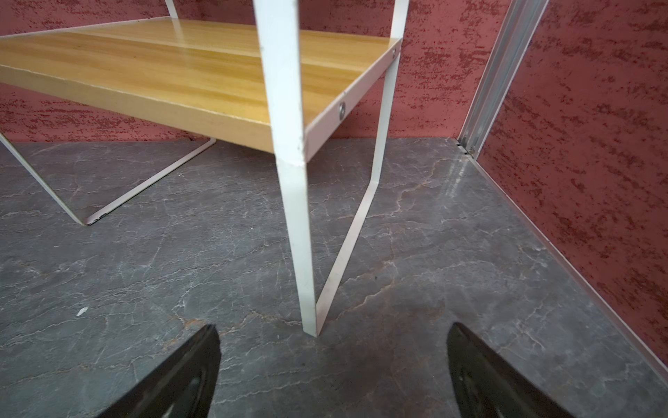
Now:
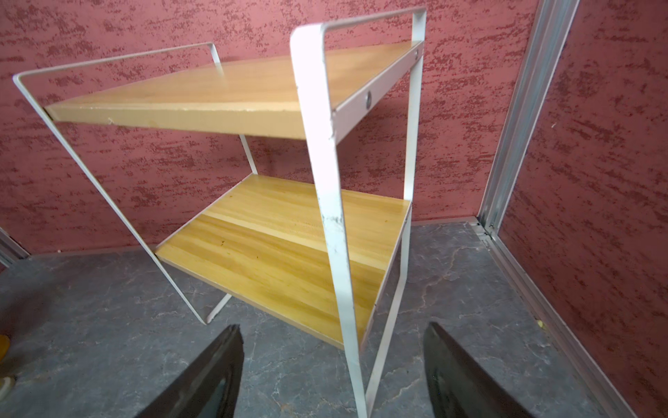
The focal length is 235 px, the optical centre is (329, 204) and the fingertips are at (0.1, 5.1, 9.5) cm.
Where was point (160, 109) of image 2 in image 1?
out of view
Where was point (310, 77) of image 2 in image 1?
out of view
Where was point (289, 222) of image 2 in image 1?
[210, 41]
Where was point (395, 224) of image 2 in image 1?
[376, 48]
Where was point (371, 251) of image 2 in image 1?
[338, 59]
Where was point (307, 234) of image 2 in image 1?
[238, 47]
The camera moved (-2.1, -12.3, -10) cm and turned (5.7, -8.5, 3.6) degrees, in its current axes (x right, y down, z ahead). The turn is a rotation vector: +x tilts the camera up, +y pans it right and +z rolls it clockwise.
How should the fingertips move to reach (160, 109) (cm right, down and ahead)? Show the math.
Same point in image 1: out of view, so can't triangulate
Depth ≈ 13.4 cm
Right of the camera ≈ -9.7 cm
Down from the camera ≈ -5.1 cm
From the fingertips = (right, down, depth) - fingertips = (-9.7, -5.1, 13.4) - (0.1, 5.1, 9.5) = (-9.8, -10.2, 3.9) cm
Would the fingertips close on that exact spot? no
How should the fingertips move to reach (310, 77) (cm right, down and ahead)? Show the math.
Same point in image 1: out of view, so can't triangulate
Depth ≈ 8.3 cm
Right of the camera ≈ -0.7 cm
Down from the camera ≈ -4.2 cm
From the fingertips = (right, down, depth) - fingertips = (-0.7, -4.2, 8.3) - (0.1, 5.1, 9.5) = (-0.8, -9.3, -1.2) cm
Would the fingertips close on that exact spot? no
